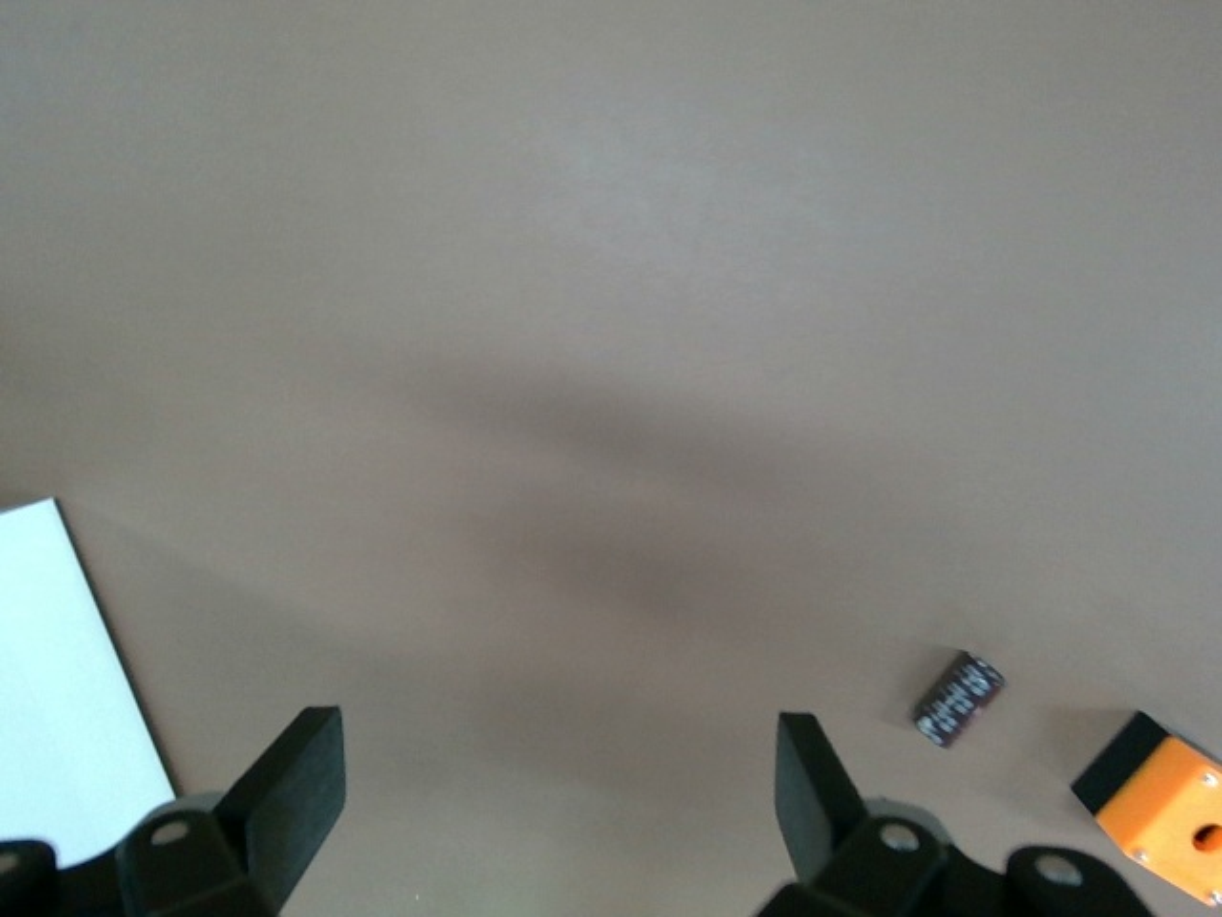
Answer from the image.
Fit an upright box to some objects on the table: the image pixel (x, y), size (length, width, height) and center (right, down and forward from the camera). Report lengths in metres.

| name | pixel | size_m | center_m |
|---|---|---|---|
| black cylindrical capacitor | [969, 684] | [0.063, 0.025, 0.027] | [0.234, 0.162, 0.498] |

